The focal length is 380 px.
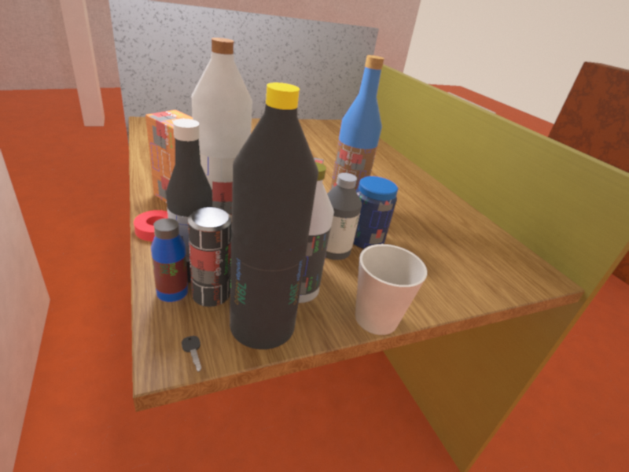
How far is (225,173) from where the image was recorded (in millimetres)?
595

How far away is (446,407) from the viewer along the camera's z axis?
108.0 cm

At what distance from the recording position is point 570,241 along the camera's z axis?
27.93 inches

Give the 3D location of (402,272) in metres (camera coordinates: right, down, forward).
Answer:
(0.126, 0.052, 0.548)

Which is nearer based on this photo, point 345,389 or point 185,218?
point 185,218

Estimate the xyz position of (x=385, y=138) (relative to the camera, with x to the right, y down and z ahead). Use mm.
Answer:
(227, -310, 1225)

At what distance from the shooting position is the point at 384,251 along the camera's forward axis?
54.5cm

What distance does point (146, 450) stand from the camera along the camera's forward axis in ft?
3.253

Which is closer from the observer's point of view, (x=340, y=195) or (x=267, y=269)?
(x=267, y=269)

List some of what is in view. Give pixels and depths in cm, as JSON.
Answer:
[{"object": "cup", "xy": [382, 296], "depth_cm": 48.6}, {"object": "bottle", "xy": [270, 223], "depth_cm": 38.3}, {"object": "jar", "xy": [374, 211], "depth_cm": 65.6}, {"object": "key", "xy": [192, 348], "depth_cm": 47.1}]

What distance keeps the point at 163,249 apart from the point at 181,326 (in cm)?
10.2

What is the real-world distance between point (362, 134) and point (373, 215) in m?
0.154

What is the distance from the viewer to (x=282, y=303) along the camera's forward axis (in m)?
0.452

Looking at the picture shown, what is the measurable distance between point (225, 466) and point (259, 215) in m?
0.878

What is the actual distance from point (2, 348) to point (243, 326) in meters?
0.828

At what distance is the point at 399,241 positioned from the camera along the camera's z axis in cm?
74.7

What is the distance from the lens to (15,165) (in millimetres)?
2107

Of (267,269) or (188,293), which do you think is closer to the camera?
(267,269)
